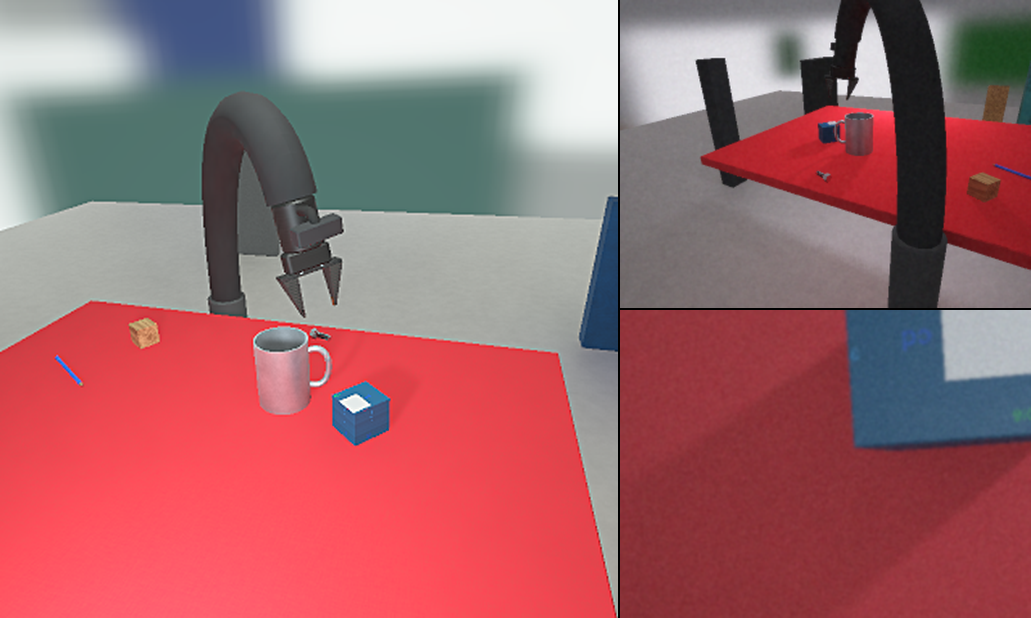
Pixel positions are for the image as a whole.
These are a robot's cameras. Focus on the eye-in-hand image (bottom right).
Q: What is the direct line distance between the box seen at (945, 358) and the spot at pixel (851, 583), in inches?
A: 4.5
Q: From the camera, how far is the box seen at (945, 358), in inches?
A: 9.2
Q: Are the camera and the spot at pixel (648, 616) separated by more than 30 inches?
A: no
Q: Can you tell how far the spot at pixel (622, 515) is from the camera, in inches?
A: 13.4
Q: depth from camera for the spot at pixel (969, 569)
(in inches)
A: 11.4
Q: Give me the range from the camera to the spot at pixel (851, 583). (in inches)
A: 12.0
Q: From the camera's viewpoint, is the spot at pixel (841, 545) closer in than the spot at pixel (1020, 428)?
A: no
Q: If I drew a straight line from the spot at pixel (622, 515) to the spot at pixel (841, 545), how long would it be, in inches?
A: 4.0
